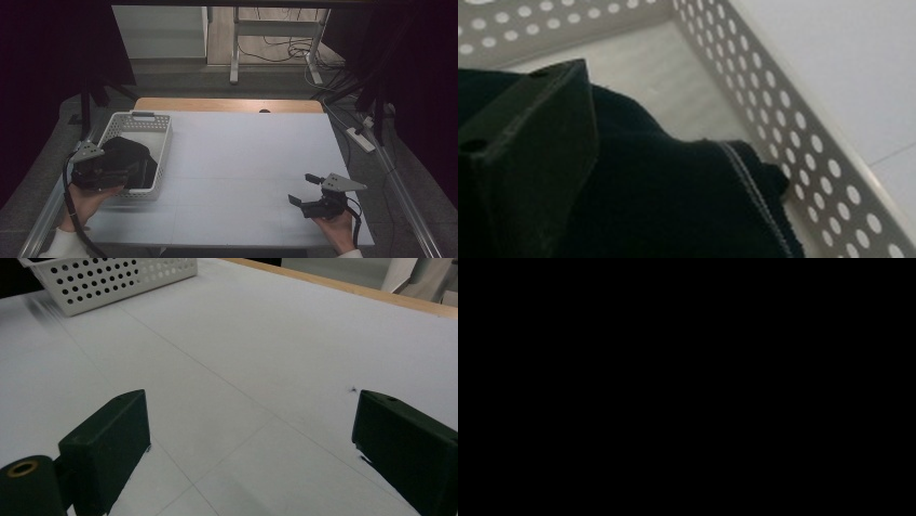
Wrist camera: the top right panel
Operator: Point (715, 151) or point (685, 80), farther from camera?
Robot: Point (685, 80)
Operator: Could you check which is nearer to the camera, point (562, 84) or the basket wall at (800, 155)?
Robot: Point (562, 84)
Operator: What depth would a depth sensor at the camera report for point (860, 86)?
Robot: 31.2 cm
